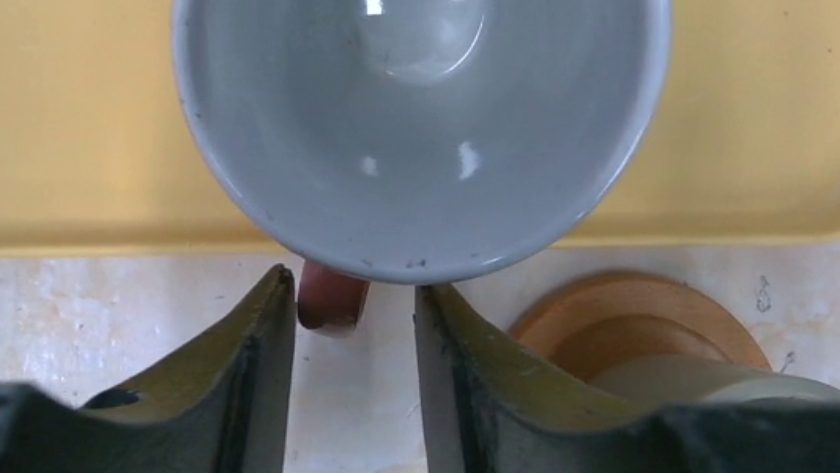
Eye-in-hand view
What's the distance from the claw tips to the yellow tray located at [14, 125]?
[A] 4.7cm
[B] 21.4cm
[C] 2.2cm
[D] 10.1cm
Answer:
D
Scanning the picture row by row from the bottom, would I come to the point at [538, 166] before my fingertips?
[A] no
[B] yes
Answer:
A
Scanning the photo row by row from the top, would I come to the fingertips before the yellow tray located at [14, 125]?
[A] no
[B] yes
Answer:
A
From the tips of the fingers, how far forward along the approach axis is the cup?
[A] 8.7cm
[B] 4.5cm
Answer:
B
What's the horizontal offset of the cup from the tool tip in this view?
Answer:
Right by 1.5cm.
